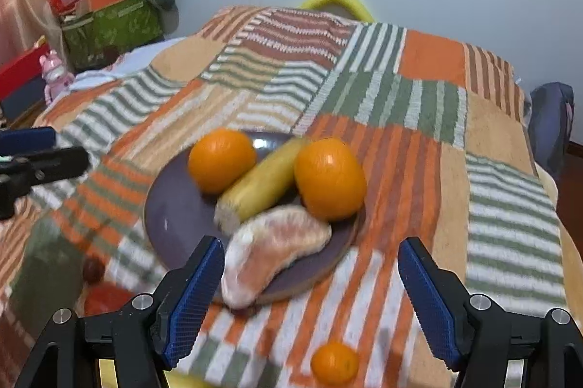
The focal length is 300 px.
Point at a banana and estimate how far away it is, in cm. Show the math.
Location: (259, 188)
Edge pixels: (254, 167), (281, 198)
Apparent span = √((281 - 254)² + (198 - 167)²) = 41 px
Real span ≈ 3.6 cm
Depth = focal length · real span / apparent span = 300 · 3.6 / 41 = 26.3 cm
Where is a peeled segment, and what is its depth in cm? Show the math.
Location: (269, 251)
Edge pixels: (244, 223), (281, 270)
Apparent span = √((281 - 244)² + (270 - 223)²) = 60 px
Real span ≈ 4.6 cm
Depth = focal length · real span / apparent span = 300 · 4.6 / 60 = 23.0 cm
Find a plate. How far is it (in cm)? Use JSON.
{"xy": [171, 214], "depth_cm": 25.1}
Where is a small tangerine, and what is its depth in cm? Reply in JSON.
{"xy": [335, 363], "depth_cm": 16.4}
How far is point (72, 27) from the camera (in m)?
1.065
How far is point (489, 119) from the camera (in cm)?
38.2
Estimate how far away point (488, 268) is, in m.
0.224
